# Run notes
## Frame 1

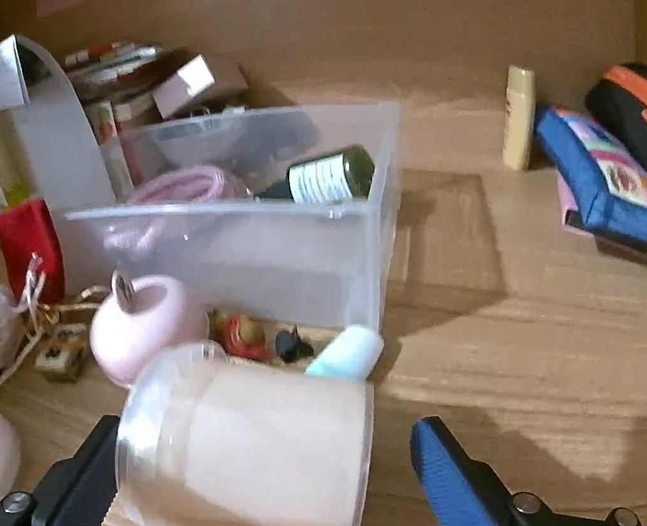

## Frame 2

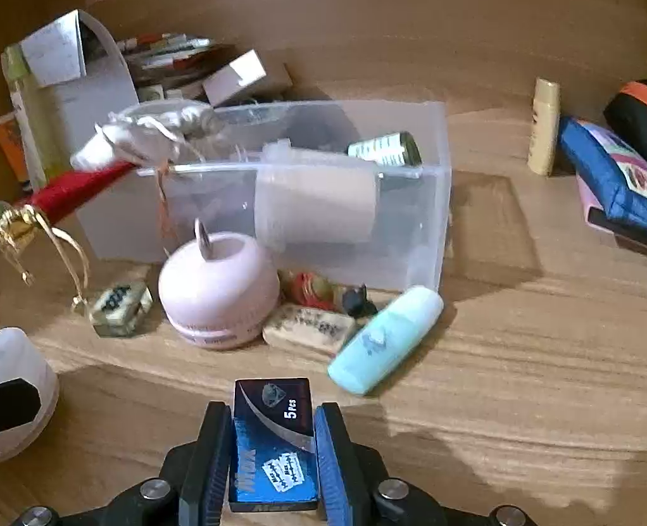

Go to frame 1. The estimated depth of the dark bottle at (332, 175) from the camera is 10 in.
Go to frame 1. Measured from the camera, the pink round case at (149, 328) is 6 in away.
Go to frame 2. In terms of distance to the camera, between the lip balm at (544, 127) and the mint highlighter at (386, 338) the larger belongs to the lip balm.
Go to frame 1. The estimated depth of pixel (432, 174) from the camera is 14 in.
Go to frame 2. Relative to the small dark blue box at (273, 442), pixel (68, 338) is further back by 4 in.
